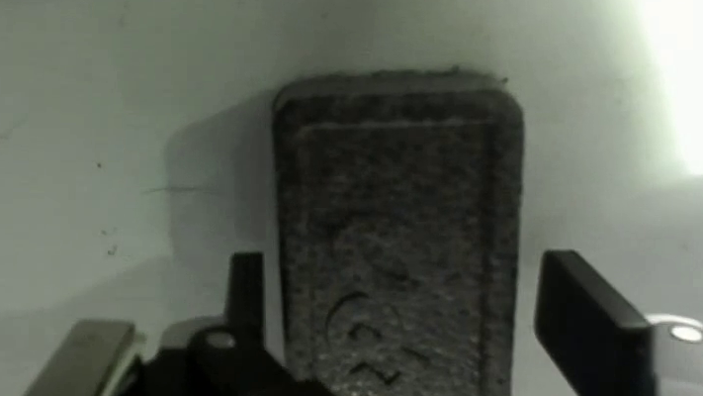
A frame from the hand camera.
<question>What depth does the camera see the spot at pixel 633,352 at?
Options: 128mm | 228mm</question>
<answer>128mm</answer>
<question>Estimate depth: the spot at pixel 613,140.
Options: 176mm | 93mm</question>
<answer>176mm</answer>
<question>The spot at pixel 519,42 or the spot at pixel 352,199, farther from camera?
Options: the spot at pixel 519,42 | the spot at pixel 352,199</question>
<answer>the spot at pixel 519,42</answer>
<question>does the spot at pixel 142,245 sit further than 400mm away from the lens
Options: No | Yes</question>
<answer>No</answer>
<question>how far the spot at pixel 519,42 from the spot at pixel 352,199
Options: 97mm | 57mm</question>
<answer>57mm</answer>
